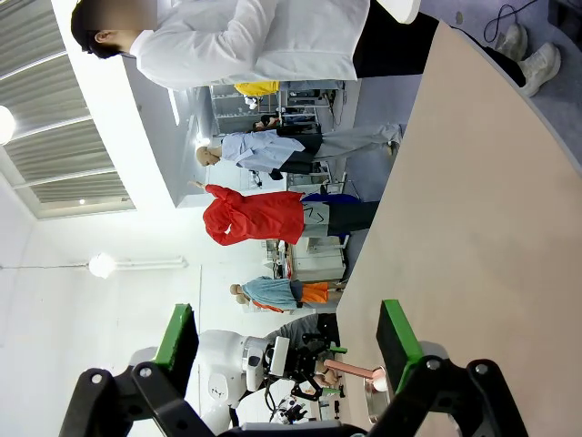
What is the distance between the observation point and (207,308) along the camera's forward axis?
5745mm

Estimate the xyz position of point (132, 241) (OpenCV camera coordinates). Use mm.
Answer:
(-2550, 292, 4856)

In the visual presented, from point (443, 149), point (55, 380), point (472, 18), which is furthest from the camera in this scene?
point (55, 380)

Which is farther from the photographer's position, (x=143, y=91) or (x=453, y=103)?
(x=143, y=91)

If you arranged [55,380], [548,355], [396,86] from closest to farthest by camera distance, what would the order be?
1. [548,355]
2. [396,86]
3. [55,380]

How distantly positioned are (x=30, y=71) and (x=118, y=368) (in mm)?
4207

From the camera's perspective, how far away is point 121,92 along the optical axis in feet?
9.006

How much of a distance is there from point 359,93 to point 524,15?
2488 millimetres

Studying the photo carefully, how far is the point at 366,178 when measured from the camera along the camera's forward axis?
3518 mm

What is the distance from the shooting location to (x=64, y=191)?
4.029 meters

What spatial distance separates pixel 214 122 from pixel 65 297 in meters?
3.858

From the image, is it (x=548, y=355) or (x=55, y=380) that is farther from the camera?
(x=55, y=380)

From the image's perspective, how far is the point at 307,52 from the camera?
0.862m

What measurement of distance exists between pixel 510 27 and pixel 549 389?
1.443m

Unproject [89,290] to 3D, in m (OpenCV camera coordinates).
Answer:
(-3.414, 1.138, 4.768)

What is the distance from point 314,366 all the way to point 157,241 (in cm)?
488.5

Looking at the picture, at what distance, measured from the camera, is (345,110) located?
379.0 cm

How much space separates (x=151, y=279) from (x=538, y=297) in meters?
5.991

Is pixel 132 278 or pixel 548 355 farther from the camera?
pixel 132 278

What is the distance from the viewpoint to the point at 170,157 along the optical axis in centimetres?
387.8

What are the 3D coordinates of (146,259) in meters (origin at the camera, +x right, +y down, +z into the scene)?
(-2.532, 0.637, 5.370)

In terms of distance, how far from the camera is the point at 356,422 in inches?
38.39

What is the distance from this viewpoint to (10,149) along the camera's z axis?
3.212 metres
